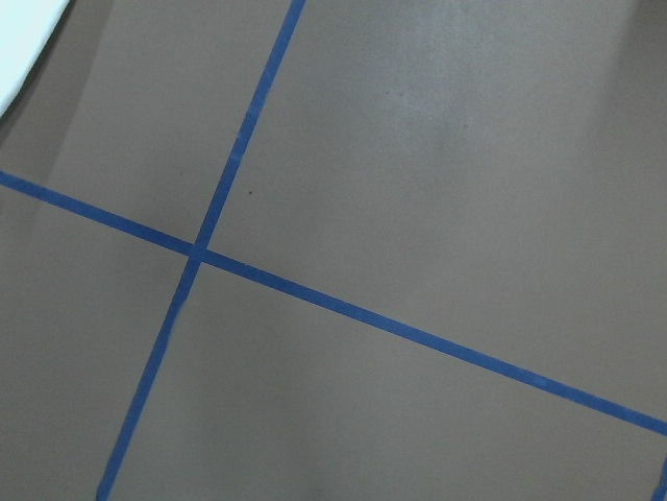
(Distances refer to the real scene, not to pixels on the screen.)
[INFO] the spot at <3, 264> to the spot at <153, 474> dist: 19.4 centimeters.
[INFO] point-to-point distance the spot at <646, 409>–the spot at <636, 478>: 5.4 centimeters.
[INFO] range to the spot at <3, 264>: 36.1 centimeters.
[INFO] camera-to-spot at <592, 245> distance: 37.5 centimeters.
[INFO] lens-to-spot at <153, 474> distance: 36.1 centimeters.
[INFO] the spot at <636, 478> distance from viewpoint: 37.3 centimeters.
